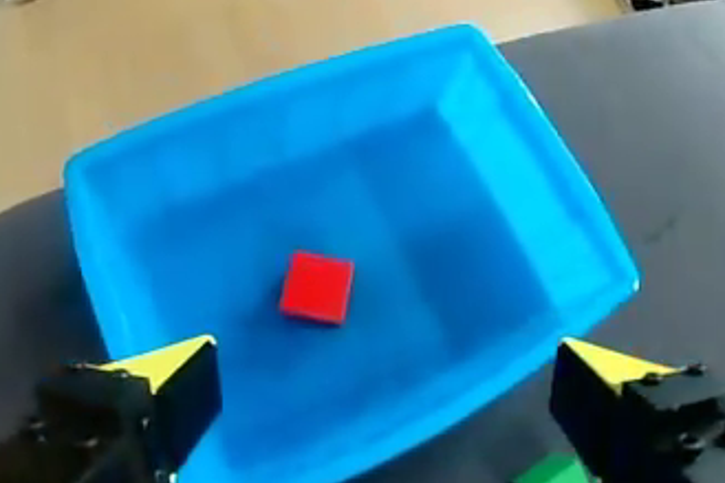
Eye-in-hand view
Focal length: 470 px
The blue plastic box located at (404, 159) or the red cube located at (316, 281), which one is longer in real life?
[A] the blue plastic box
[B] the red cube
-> [A]
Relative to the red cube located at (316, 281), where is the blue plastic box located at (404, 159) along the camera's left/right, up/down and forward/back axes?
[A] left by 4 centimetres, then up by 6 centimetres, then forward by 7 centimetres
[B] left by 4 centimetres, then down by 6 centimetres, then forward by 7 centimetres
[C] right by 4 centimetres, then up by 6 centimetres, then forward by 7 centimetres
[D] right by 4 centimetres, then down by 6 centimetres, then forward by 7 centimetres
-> [C]
